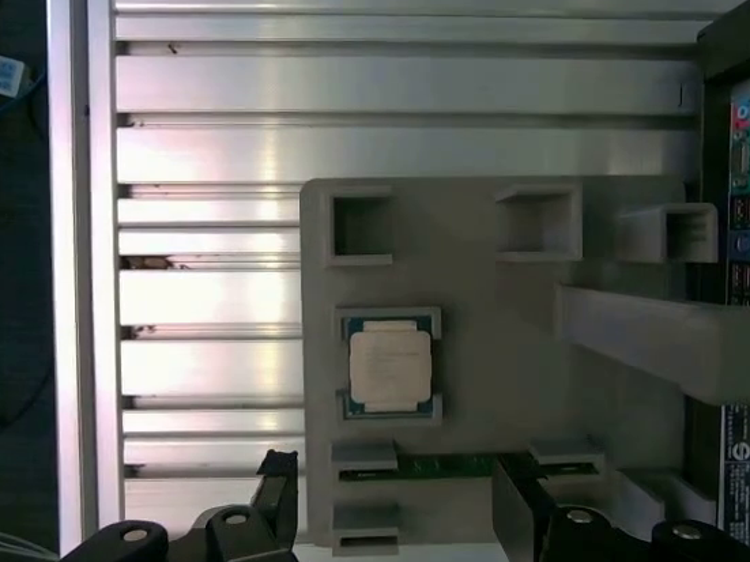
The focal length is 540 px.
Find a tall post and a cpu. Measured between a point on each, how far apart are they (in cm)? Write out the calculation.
Tall post: at (670, 331), depth: about 18.6 cm
Cpu: at (387, 366), depth: about 28.5 cm
Difference across the image: about 10.0 cm
Depth difference = 28.5 - 18.6 = 9.9 cm
Total distance = sqrt(difference across the image^2 + depth difference^2) = sqrt(10.0^2 + 9.9^2) = 14.1 cm
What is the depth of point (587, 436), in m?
0.305
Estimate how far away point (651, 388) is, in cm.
30.5
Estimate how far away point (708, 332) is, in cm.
16.6
